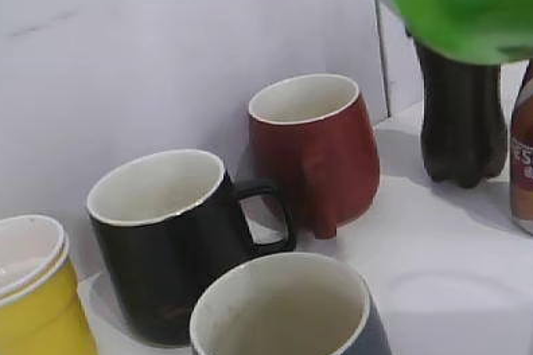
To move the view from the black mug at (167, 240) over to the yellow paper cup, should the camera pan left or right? Left.
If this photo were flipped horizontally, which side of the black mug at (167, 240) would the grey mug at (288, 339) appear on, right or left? Left.
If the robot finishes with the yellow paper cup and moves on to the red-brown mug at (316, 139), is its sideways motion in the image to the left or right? Right.
